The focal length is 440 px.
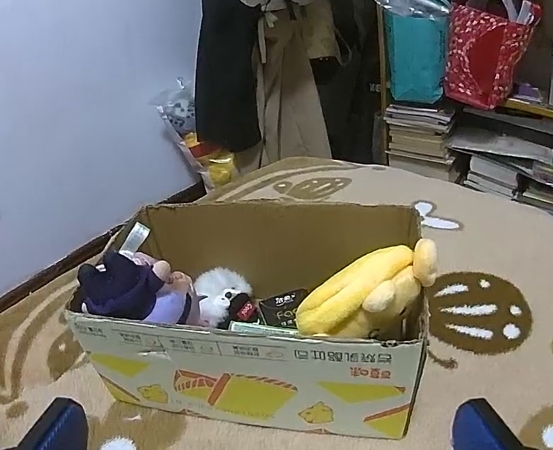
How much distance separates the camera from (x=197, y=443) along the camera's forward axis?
29.7 centimetres

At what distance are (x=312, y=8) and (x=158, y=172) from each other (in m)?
0.723

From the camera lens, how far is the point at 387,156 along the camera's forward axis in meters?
1.287

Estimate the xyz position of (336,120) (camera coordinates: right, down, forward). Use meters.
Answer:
(0.181, -0.321, 1.301)

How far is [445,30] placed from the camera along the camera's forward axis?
984 millimetres

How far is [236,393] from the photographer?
0.281 meters

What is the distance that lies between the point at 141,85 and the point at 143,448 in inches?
47.10

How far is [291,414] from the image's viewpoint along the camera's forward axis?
0.286 metres

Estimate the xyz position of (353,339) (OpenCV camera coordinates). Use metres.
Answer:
(0.042, 0.062, 0.230)

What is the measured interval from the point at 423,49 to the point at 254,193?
2.251ft

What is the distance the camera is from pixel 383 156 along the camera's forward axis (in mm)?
1297

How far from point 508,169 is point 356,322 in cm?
107.1

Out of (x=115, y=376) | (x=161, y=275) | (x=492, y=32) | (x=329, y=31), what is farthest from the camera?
(x=329, y=31)

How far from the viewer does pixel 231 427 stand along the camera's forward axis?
12.12 inches

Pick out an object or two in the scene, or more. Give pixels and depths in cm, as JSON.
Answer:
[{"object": "yellow plush", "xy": [361, 289], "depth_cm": 23.7}, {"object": "cardboard box", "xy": [265, 373], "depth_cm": 26.1}, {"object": "purple-hatted doll", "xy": [131, 292], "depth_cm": 26.3}]

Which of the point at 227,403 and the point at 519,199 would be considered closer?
the point at 227,403

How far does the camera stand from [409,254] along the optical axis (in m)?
0.250

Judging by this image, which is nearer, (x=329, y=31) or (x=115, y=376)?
(x=115, y=376)
